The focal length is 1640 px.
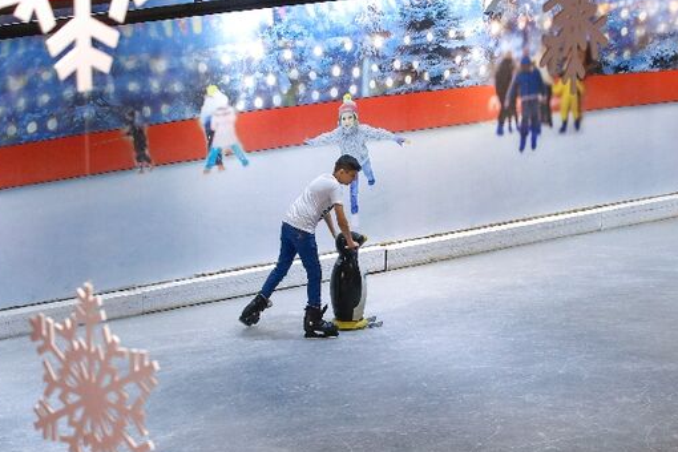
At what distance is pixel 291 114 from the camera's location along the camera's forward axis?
14.1 m

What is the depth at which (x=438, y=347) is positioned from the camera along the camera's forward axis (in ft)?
41.3

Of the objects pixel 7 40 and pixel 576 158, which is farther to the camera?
pixel 576 158

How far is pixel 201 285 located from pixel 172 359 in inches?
58.7

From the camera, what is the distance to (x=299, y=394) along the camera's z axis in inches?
459

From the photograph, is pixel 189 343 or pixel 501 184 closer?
pixel 189 343

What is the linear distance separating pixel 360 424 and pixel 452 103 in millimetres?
4763

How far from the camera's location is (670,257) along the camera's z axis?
49.3ft

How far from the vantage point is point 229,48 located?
538 inches

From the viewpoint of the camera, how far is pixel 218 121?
1380 cm

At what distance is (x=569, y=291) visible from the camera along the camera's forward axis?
46.0ft

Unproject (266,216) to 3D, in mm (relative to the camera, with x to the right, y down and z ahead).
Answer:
(-627, -86, 14230)

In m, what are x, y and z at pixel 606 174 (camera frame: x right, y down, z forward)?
(2.62, -0.50, 16.09)

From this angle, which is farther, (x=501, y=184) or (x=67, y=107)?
(x=501, y=184)

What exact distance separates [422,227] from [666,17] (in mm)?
3264

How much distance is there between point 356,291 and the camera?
1302cm

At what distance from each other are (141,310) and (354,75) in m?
2.77

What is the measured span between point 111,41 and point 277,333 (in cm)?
930

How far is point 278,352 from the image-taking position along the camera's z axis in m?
12.6

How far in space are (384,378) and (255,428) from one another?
130cm

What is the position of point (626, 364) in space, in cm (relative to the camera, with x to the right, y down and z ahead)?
(211, 102, 1202)
